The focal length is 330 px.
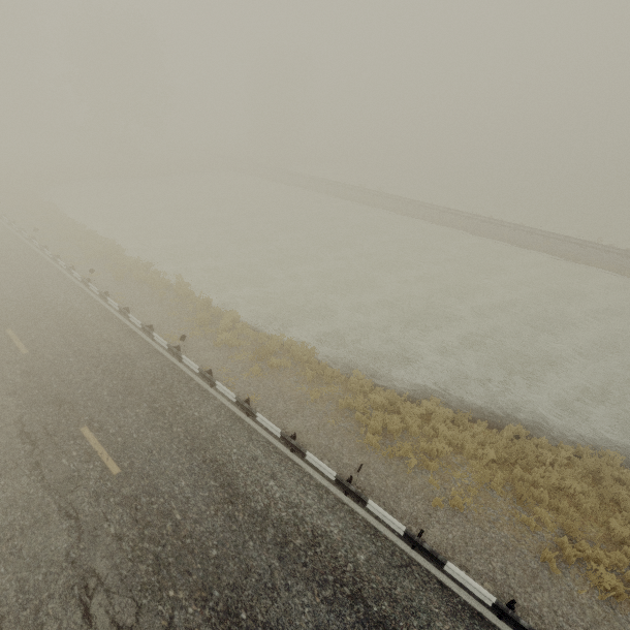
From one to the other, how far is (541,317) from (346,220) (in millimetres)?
20625

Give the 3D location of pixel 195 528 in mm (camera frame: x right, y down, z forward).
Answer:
(-2882, 5160, 7965)

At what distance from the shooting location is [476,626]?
6868 mm

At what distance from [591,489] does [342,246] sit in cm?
2188

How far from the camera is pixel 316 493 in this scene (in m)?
9.00

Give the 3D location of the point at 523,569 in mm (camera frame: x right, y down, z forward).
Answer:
(5051, 6174, 7975)

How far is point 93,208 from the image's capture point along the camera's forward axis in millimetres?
31105

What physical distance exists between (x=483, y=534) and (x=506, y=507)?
3.99 feet

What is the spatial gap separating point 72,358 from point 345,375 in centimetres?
1049

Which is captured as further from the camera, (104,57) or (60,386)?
(104,57)

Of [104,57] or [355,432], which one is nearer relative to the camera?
[355,432]

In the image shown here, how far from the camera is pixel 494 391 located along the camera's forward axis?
13734 mm

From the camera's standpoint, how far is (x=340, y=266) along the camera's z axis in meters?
24.1

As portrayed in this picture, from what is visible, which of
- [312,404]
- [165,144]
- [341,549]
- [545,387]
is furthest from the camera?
[165,144]

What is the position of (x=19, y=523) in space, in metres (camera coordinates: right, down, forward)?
(-7.03, 4.94, 7.82)

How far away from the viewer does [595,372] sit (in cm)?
1547

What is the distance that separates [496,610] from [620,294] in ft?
82.9

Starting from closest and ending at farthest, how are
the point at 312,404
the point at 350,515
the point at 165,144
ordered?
1. the point at 350,515
2. the point at 312,404
3. the point at 165,144

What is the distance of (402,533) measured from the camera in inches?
304

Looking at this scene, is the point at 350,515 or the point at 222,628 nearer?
the point at 222,628
